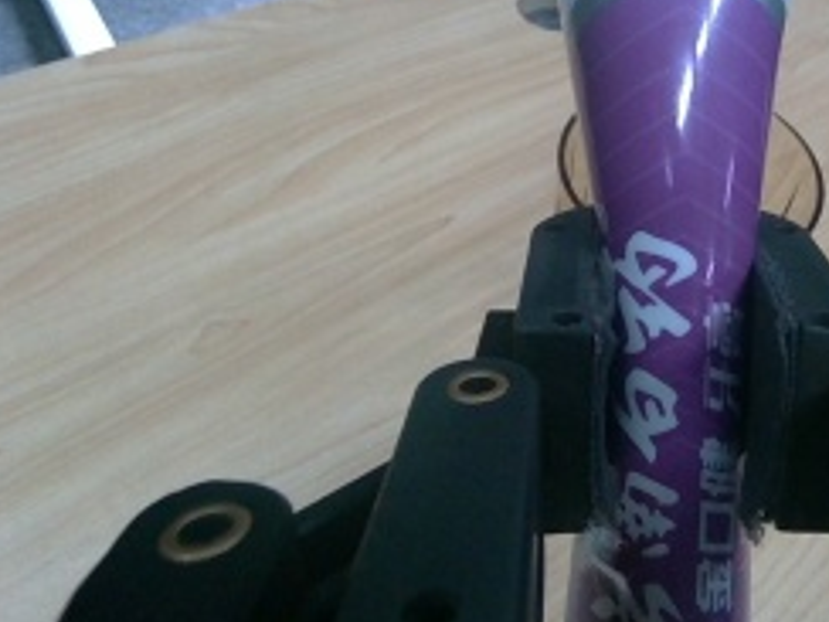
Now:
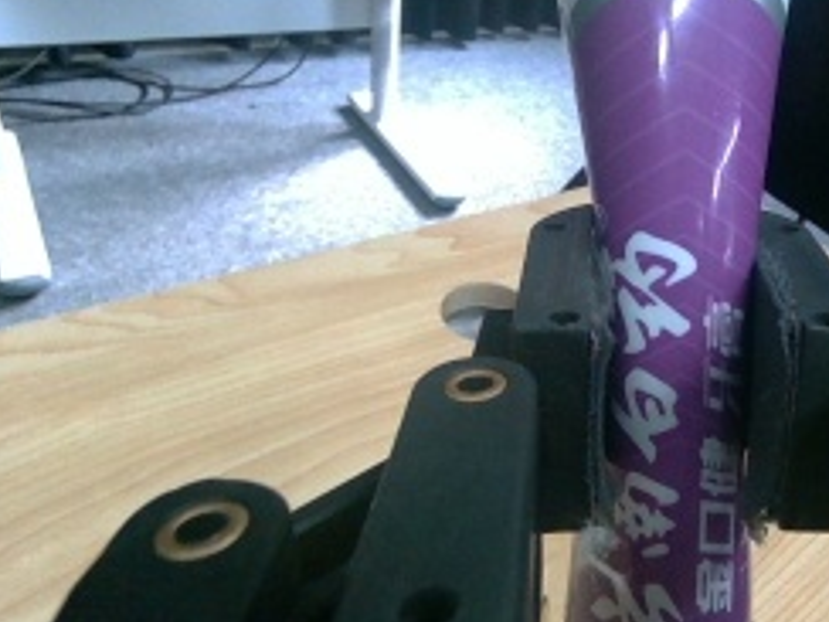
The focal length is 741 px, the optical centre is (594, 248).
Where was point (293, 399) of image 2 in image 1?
[403, 79]
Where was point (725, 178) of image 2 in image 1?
moved
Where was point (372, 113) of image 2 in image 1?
out of view
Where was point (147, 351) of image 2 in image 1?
[272, 48]
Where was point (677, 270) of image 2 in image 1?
moved
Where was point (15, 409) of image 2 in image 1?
[180, 93]
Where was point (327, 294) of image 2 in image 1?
out of view
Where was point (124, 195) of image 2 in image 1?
out of view
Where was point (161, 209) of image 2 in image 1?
out of view
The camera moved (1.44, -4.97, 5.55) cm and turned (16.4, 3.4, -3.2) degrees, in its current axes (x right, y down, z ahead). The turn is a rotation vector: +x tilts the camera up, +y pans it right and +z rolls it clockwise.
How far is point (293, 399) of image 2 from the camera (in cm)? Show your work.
Same point in image 1: (403, 79)
Lens distortion: small
Without the rotation = (403, 79) rotated by (-16.4, -3.4, 3.2) degrees = (364, 281)
Shift in y = 281 - 399 = -118 px
Pixels from centre = 281 - 248 = 33 px
Depth = (focal length × move down - pixels from centre × move ahead) / shift = (741 × (-4.97) - 33 × 5.55) / (-118) = (-3682.77 - 183.15) / (-118) = -3865.92 / (-118) = 32.8 cm
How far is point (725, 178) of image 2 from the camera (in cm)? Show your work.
Same point in image 1: it moved, so can't triangulate
Depth by eye ≈ 8.7 cm
